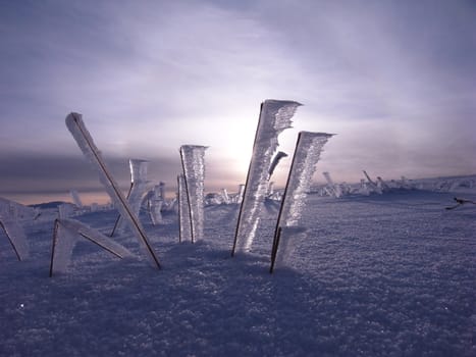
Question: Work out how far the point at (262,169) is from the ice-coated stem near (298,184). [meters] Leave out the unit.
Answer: 0.038

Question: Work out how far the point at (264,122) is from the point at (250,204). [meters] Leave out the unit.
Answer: 0.088

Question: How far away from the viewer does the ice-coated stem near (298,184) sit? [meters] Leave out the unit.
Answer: 0.397

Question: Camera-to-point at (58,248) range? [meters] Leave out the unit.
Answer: 0.388

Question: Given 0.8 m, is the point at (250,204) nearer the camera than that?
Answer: yes

